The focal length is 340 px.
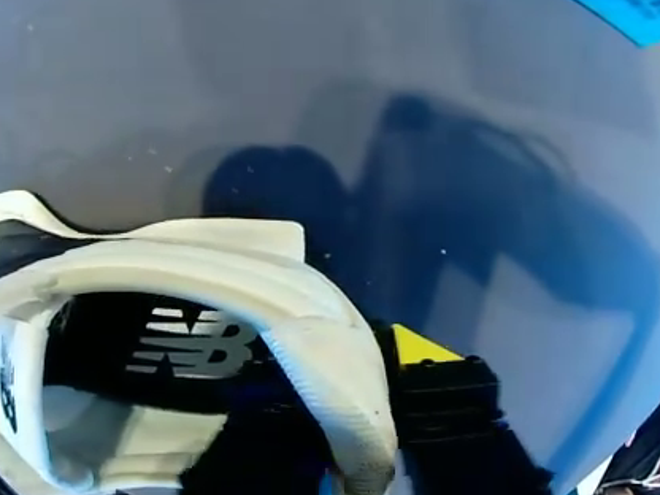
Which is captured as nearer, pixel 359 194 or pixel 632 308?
pixel 359 194

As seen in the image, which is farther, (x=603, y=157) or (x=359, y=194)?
(x=603, y=157)

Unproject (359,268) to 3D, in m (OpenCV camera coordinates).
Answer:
(0.015, 0.011, 0.178)

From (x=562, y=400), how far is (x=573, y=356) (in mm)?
50

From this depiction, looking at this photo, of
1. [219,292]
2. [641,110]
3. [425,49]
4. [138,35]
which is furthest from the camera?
[641,110]

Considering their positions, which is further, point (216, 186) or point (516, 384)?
point (516, 384)

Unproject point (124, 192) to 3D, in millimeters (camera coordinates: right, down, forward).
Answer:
(-104, -24, 144)

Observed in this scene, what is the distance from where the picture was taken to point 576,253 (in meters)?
0.22

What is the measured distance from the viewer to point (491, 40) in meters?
0.18

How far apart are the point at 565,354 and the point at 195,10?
0.38m

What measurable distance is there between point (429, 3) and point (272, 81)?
0.12 meters

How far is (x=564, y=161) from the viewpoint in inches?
8.27

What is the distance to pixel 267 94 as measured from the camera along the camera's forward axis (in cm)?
15.5

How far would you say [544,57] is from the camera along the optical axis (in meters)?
0.20

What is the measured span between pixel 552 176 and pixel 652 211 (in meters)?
0.23

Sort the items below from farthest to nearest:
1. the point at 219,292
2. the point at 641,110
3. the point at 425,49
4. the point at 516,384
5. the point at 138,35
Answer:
the point at 641,110
the point at 516,384
the point at 425,49
the point at 138,35
the point at 219,292

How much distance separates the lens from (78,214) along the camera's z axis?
0.454 ft

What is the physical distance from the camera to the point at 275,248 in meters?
0.14

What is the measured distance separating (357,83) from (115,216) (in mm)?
147

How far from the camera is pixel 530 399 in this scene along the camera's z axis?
0.23 m

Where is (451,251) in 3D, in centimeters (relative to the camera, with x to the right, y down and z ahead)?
(7.2, 0.3, 19.1)

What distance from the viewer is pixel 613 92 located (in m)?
0.23

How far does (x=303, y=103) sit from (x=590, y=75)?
0.925 ft
